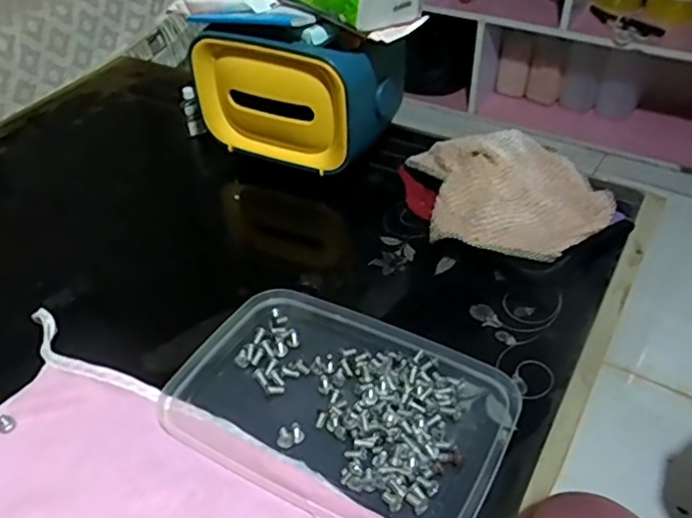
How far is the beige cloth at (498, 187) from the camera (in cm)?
62.6
